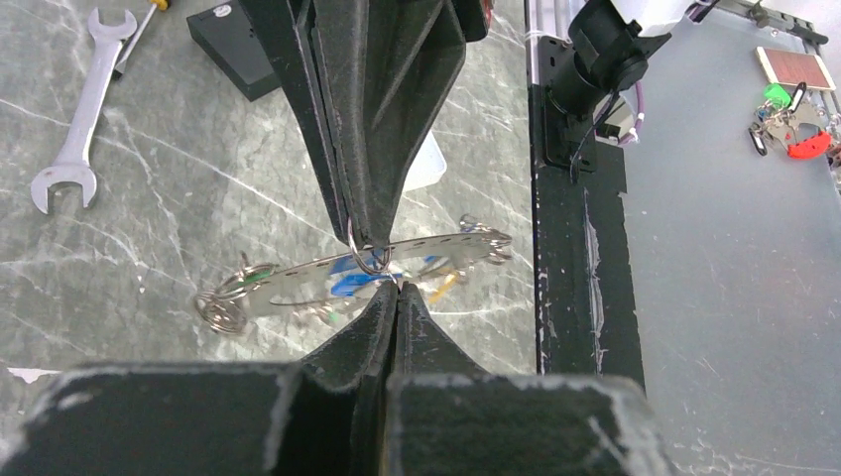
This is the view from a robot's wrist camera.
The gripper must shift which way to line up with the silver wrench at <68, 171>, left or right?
left

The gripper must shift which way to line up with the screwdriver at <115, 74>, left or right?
left

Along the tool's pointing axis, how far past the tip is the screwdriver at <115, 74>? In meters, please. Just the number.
0.300

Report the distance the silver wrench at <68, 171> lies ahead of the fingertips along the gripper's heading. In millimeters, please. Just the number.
191

